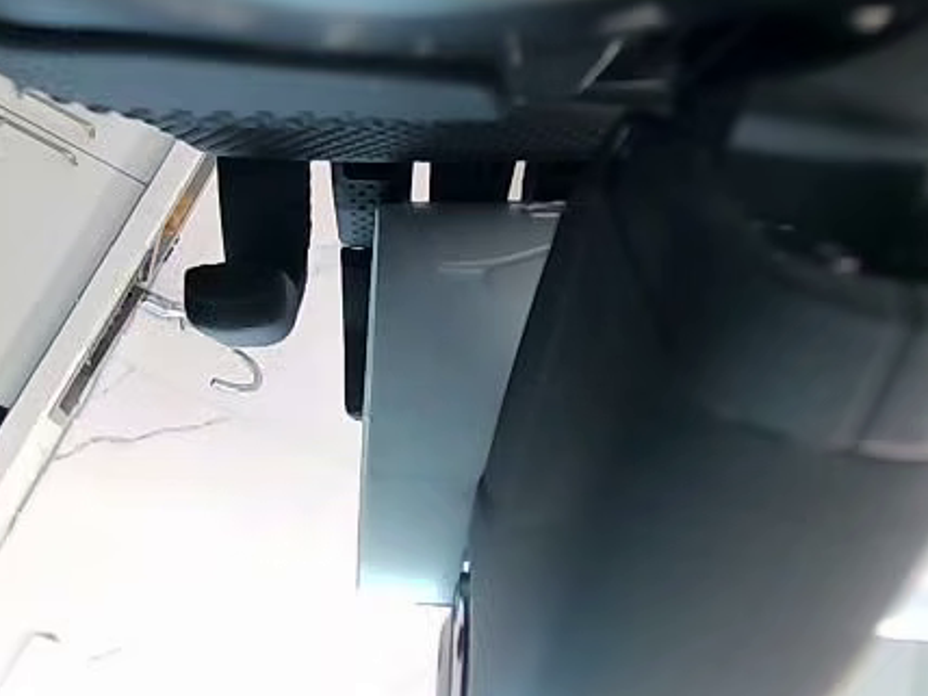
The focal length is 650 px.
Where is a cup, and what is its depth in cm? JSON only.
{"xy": [432, 400], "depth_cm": 10.8}
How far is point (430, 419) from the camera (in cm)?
10.9
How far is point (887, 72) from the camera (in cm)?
4.5
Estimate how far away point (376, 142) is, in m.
0.088
